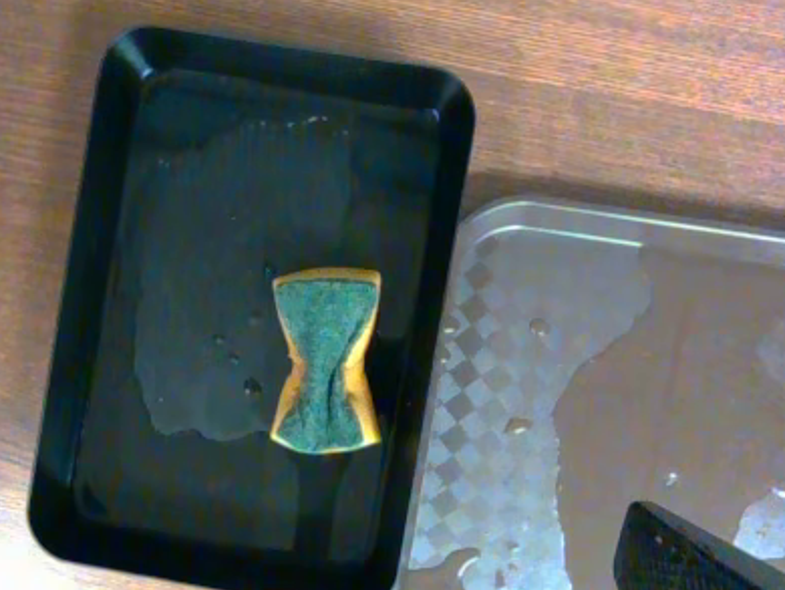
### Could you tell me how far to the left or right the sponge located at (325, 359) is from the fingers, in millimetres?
Right 12 mm

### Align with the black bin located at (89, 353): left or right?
Left

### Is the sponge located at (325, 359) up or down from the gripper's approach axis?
Down

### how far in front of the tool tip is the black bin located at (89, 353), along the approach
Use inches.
9.5 in

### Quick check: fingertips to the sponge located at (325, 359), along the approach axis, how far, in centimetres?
21.5 cm

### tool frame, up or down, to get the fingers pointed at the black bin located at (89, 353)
Down

